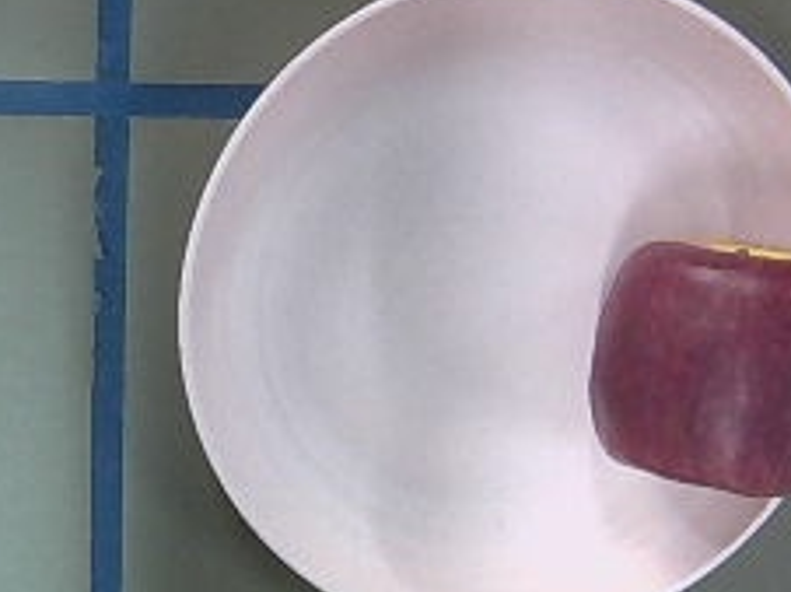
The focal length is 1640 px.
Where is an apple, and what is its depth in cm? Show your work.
Pixel: (743, 352)
Edges: (712, 484), (759, 247)
Size in the image = √((759 − 712)² + (484 − 247)²) = 242 px
Real size ≈ 6.4 cm
Depth = focal length × real size / size in the image = 1640 × 6.4 / 242 = 43.4 cm
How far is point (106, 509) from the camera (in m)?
0.503
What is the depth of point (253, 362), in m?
0.485
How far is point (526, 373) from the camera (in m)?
0.496
